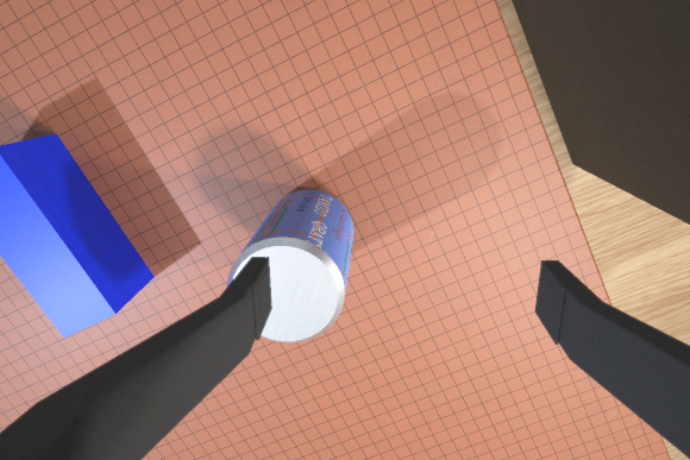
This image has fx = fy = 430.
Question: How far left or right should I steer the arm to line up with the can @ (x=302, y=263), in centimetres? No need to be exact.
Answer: 5 centimetres to the left, approximately.

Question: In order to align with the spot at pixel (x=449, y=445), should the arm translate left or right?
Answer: right

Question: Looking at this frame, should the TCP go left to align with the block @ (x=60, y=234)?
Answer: Yes

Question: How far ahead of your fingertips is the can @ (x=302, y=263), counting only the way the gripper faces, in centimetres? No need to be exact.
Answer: I'd say 12 centimetres.

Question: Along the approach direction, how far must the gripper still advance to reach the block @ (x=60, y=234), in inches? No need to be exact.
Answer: Estimated 7 inches.

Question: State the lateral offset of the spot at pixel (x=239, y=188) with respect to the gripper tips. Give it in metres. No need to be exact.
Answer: 0.12 metres to the left, approximately.

